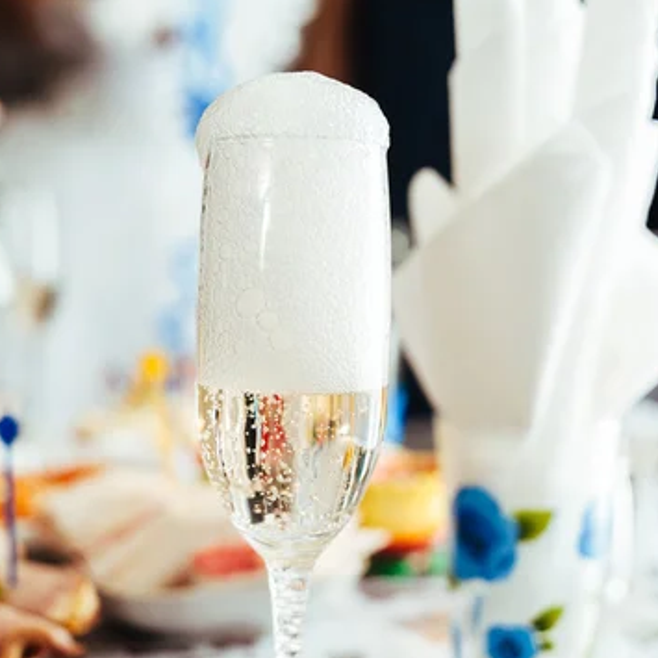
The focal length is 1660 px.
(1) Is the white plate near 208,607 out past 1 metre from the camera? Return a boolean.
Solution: false
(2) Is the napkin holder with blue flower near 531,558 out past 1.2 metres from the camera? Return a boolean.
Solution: false
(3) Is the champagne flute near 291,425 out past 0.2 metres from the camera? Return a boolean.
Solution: true
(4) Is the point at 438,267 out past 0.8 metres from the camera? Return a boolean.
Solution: false
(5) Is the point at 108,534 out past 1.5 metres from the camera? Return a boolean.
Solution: false
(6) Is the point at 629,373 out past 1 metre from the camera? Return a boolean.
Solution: false
